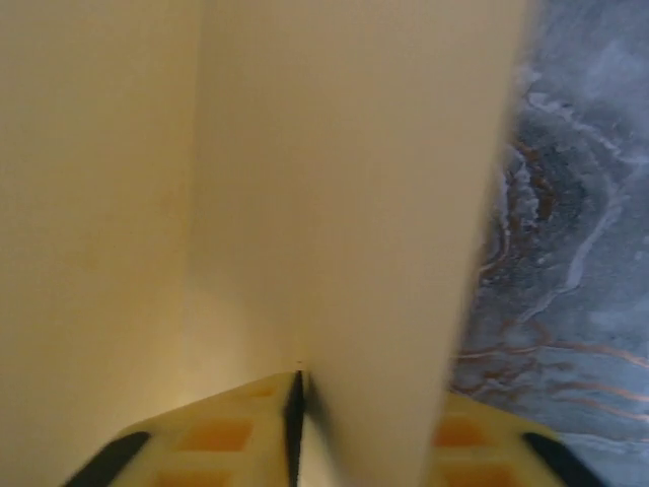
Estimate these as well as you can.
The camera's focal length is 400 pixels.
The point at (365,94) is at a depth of 0.076 meters.
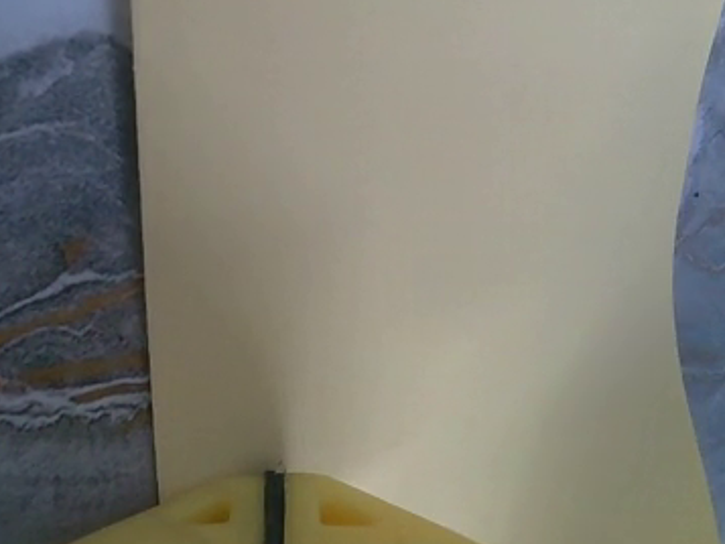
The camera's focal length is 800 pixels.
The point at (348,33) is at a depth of 0.080 meters.
